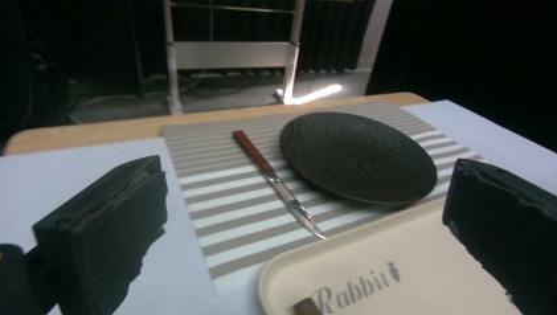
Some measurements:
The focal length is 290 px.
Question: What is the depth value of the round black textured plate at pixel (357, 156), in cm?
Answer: 39.9 cm.

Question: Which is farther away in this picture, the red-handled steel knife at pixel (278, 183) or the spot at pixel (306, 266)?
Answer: The red-handled steel knife at pixel (278, 183).

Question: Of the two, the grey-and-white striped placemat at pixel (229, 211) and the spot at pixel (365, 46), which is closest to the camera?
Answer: The grey-and-white striped placemat at pixel (229, 211).

